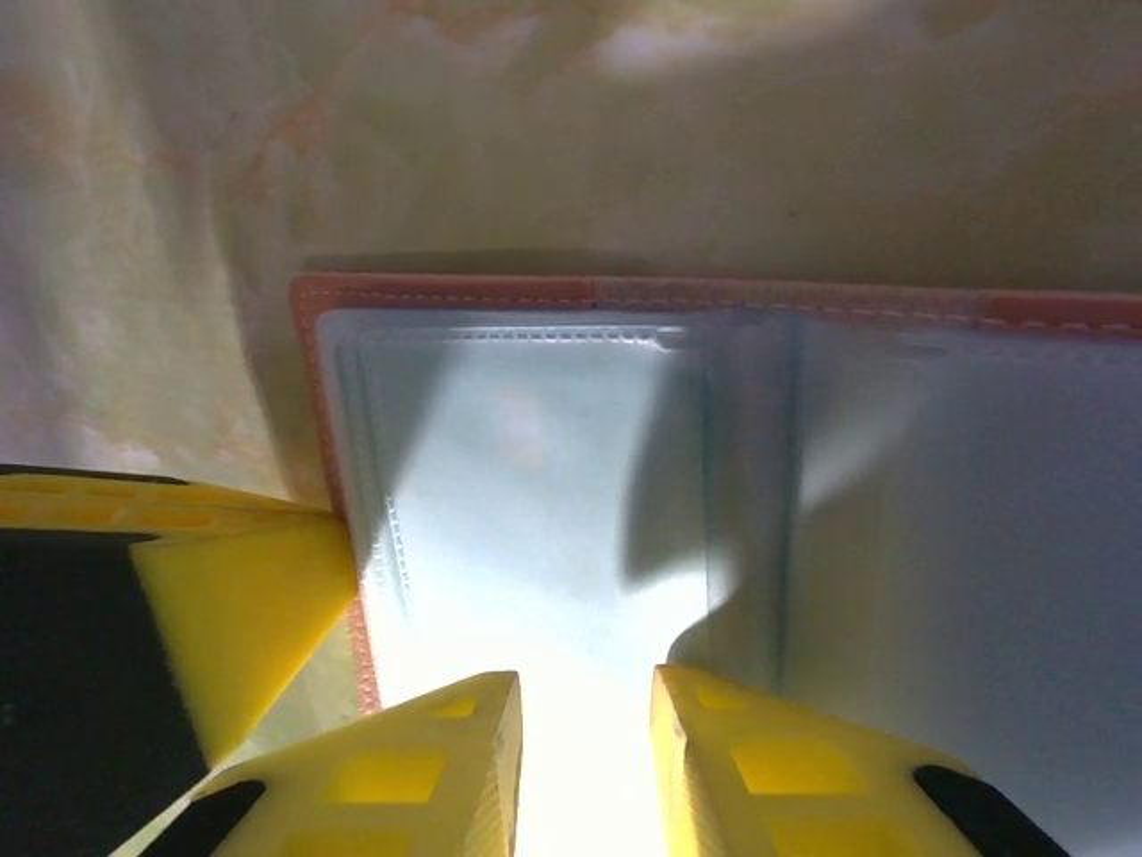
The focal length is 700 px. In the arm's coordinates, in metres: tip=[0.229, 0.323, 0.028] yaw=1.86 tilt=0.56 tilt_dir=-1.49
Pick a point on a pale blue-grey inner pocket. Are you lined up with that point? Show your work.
Pale blue-grey inner pocket: at (537, 484)
Where the gripper would land: (636, 647)
Error right in the image ≈ -0.015 m
Error up in the image ≈ 0.023 m
Image right, in the arm's axes = (cos(yaw), sin(yaw)) = (cos(1.86), sin(1.86)) = (-0.285, 0.958)
Image up, in the arm's axes = (-sin(yaw), cos(yaw)) = (-0.958, -0.285)
Move = error right × image right + error up × image up = -0.015 × (-0.285, 0.958) + 0.023 × (-0.958, -0.285) = (-0.018, -0.021) m
New position = tip + move = (0.229, 0.323) + (-0.018, -0.021) = (0.211, 0.302) m
Length of the move = √((-0.018)² + (-0.021)²) = 0.028 m
Lined up (within 0.02 m)? 0.028 ≥ 0.02, so no
